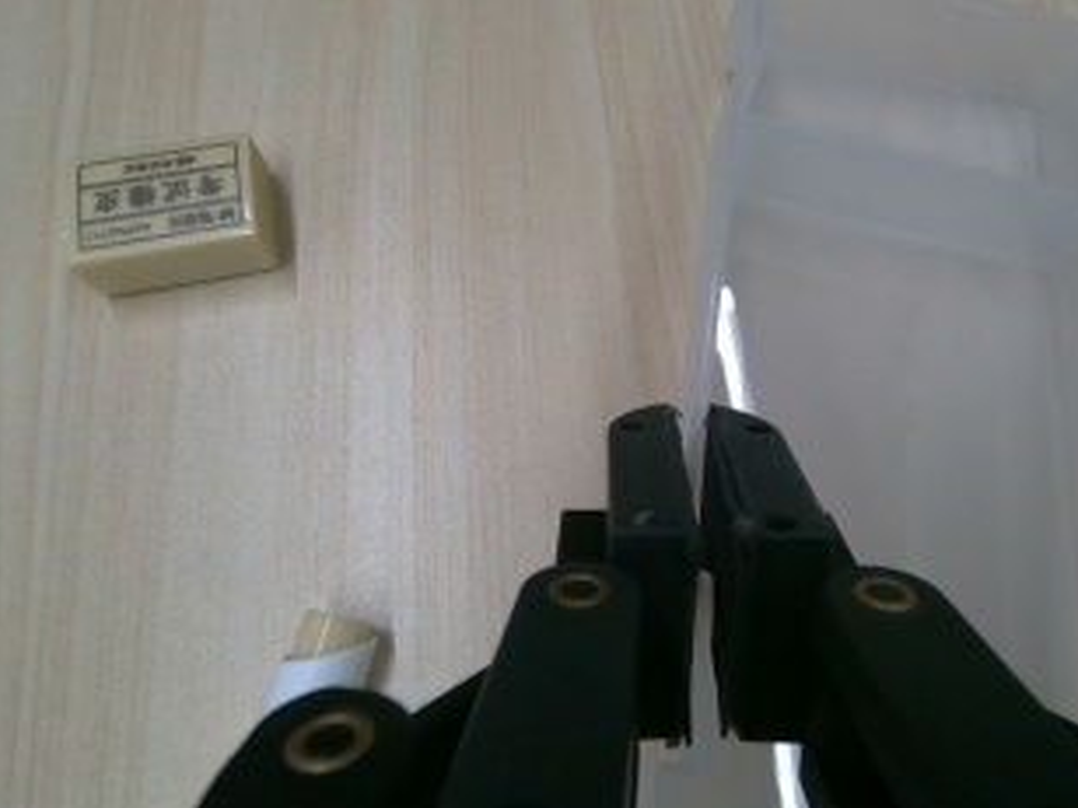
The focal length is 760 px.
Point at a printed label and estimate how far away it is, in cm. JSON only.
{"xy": [176, 211], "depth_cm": 13.1}
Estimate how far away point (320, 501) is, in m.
0.128
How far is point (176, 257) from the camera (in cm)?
13.1
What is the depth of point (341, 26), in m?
0.161
